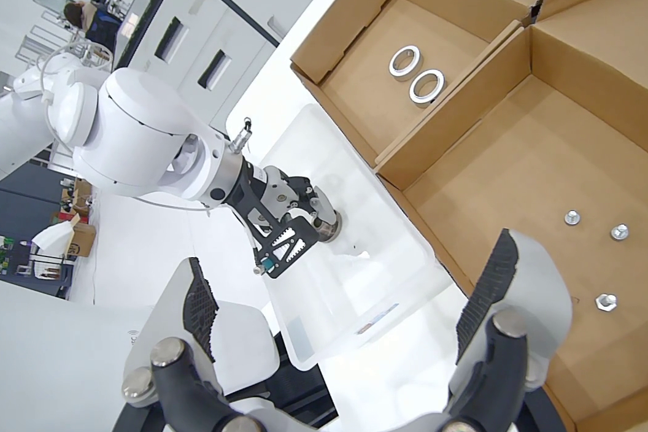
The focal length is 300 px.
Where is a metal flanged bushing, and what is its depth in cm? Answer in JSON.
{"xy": [431, 75], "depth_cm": 40.0}
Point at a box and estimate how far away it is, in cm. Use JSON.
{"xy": [84, 235], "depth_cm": 360.2}
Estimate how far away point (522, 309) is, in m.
0.075
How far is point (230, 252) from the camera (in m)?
1.911
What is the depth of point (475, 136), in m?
0.353
